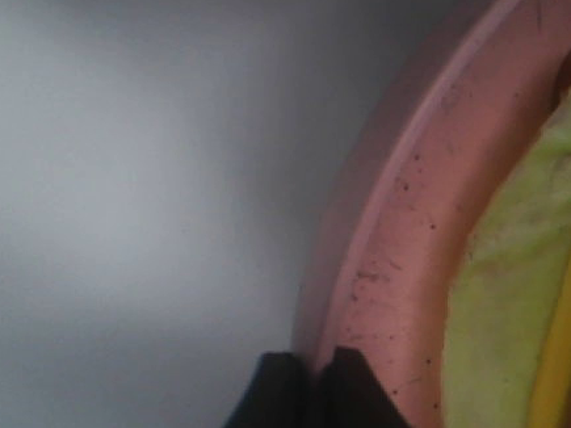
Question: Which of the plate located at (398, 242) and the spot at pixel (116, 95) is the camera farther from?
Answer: The spot at pixel (116, 95) is further away.

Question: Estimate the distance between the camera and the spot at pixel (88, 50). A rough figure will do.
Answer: 198 mm, roughly.

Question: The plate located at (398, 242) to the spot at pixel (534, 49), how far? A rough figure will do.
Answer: Straight line: 46 mm.

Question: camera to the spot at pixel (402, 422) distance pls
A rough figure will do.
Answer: Maybe 89 mm.

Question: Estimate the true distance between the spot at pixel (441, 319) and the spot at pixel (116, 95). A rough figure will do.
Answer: Around 121 mm, point to point.

